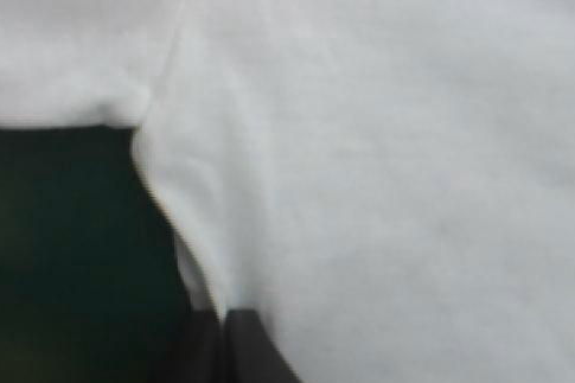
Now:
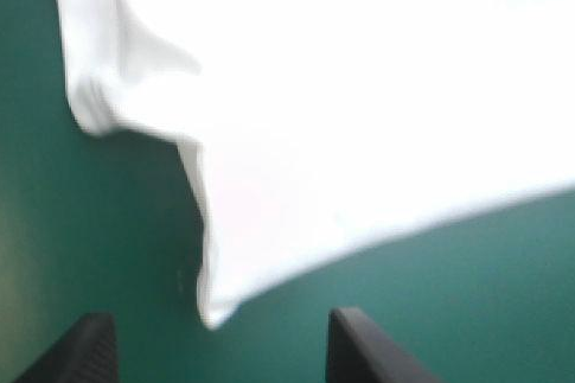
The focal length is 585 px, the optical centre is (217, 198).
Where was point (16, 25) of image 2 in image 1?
out of view
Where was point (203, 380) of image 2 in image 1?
out of view
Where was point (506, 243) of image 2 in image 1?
out of view
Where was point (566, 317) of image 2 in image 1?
out of view
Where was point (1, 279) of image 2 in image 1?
out of view
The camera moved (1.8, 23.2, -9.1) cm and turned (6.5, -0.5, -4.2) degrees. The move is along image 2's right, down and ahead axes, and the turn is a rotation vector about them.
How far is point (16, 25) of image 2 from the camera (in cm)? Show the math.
Match in image 1: out of view, so can't triangulate
Depth: about 21.0 cm
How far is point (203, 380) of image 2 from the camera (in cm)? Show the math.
Match in image 1: out of view, so can't triangulate
Depth: about 23.0 cm
